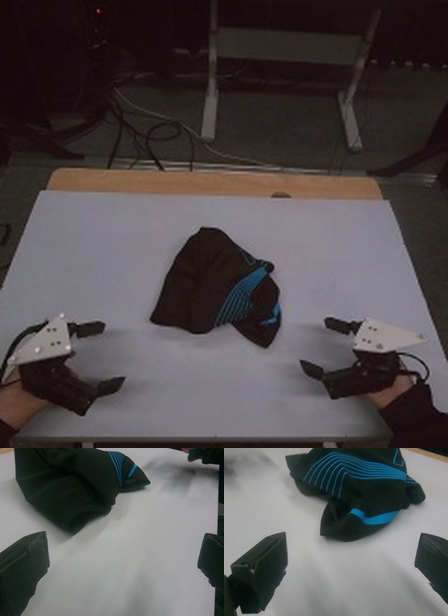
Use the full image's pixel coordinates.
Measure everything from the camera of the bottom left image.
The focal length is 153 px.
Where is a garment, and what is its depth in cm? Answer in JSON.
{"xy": [69, 486], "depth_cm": 21.5}
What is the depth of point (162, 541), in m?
0.215
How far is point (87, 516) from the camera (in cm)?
23.5
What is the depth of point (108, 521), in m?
0.235
